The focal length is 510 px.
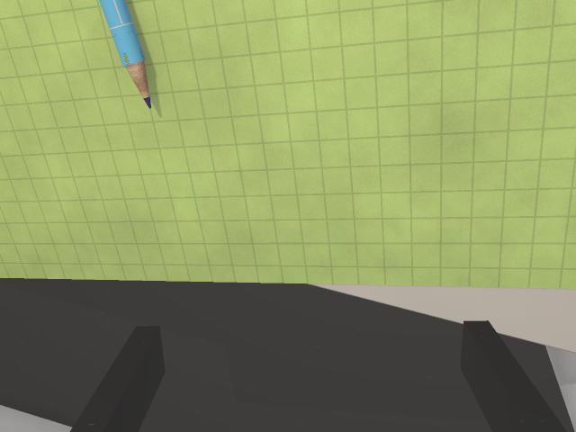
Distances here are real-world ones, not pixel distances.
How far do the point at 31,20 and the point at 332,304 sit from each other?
87.4 cm

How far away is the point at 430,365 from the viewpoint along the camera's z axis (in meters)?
1.10

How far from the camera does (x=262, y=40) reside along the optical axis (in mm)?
280

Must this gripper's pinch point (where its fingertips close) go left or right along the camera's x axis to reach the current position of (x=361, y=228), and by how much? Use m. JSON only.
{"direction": "right", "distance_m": 0.039}

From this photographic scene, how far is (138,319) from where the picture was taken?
1227 mm

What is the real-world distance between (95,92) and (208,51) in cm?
7.9

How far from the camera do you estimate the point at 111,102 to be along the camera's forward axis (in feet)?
1.04

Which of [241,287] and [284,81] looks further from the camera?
[241,287]

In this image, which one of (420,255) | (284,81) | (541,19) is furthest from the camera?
(420,255)

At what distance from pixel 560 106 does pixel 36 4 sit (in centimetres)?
29.5

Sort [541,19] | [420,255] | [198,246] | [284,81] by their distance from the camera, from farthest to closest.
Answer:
[198,246]
[420,255]
[284,81]
[541,19]

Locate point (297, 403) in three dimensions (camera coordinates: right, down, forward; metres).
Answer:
(0.023, 0.450, 1.234)

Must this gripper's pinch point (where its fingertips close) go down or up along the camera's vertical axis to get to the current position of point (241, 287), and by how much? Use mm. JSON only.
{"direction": "down", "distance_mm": 120}

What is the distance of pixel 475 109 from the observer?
0.27 meters

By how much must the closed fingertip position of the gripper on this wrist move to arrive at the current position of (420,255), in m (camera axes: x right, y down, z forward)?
(0.075, -0.011, 0.176)

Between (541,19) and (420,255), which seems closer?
(541,19)

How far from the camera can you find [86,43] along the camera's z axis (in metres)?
0.30

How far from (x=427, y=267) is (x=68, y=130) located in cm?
24.4

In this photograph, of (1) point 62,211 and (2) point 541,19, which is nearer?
(2) point 541,19

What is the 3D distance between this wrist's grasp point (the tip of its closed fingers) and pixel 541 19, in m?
0.20

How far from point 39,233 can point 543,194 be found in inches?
13.20

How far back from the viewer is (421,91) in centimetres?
27.3

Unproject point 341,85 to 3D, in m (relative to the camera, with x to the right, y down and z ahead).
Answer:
(0.029, -0.071, 0.281)

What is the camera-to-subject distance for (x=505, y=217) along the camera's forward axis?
29.4cm

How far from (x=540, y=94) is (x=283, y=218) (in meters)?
0.16

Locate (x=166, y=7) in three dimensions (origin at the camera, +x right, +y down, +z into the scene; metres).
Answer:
(-0.067, -0.115, 0.283)

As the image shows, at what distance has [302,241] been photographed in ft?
1.08
